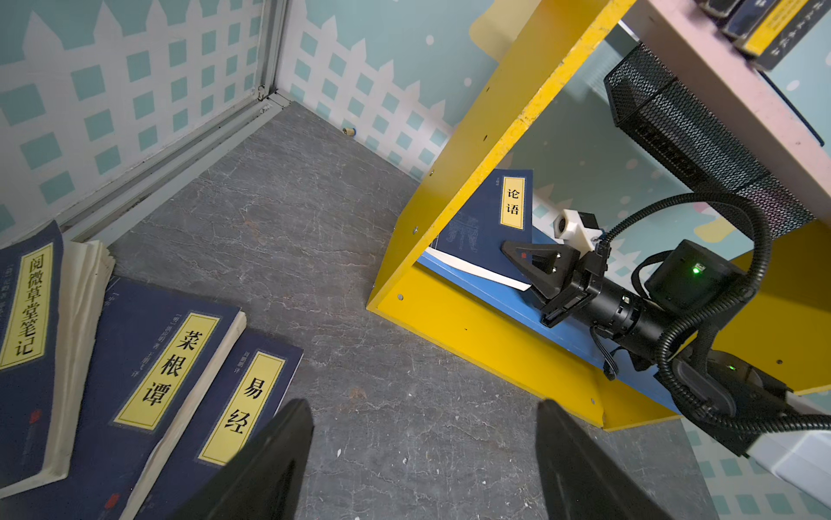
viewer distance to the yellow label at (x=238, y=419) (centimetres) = 27.2
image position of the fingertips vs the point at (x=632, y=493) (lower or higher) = higher
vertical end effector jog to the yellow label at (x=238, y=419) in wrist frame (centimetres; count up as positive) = -16.6
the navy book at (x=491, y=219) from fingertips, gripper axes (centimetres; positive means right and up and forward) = 9.8, -4.8, 29.7
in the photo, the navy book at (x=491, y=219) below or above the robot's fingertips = above
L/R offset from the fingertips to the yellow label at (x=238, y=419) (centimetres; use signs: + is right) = -16.9
